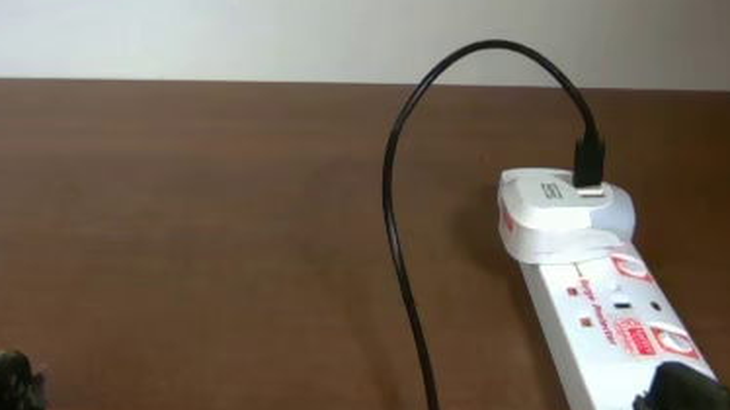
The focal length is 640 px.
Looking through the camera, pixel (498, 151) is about 20 in away.
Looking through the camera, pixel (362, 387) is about 12 in away.
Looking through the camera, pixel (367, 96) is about 23 in away.
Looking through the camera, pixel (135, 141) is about 20 in away.
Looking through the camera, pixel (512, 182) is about 14 in away.
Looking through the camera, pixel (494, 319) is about 14 in away.
